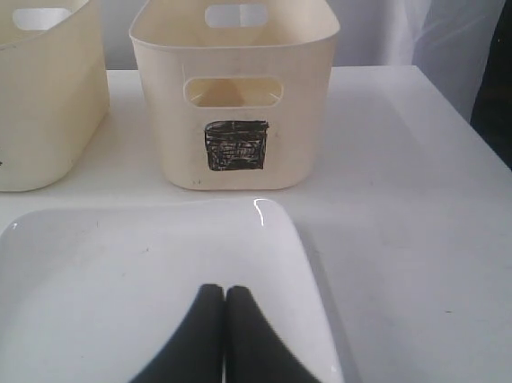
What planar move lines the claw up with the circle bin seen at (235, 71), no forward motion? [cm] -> I'd say 1.3 centimetres right and 4.3 centimetres up.
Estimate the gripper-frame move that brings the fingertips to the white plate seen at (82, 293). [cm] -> Shift 10.6 centimetres left, 11.9 centimetres down and 19.6 centimetres forward.
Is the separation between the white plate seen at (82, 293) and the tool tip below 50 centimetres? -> Yes
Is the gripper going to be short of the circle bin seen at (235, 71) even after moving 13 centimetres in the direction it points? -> Yes
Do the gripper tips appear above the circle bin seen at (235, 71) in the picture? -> No.
